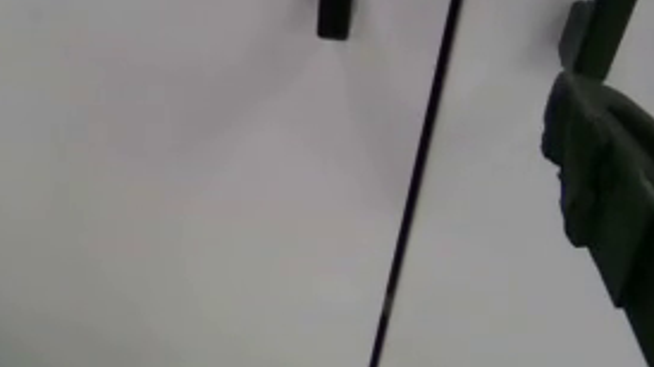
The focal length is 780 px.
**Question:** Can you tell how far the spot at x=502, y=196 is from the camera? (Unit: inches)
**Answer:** 13.1 inches

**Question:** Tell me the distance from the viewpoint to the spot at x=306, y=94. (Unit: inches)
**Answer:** 11.9 inches

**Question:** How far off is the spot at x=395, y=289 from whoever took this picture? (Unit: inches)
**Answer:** 15.2 inches

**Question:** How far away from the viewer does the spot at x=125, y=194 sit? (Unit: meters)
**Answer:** 0.354 meters

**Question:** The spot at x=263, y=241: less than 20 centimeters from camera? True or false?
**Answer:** false

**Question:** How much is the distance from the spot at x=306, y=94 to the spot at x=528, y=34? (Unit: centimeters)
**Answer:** 8.2 centimeters

